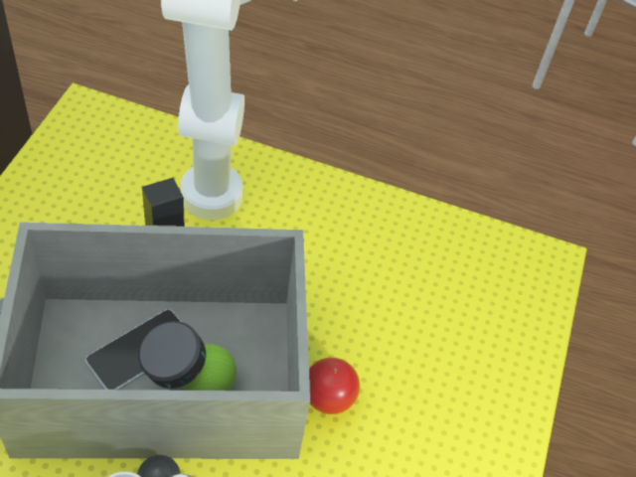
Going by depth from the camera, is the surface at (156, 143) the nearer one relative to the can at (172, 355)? no
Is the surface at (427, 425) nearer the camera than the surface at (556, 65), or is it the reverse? surface at (427, 425)
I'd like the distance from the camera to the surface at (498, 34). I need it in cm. 318
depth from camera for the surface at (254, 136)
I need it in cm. 277
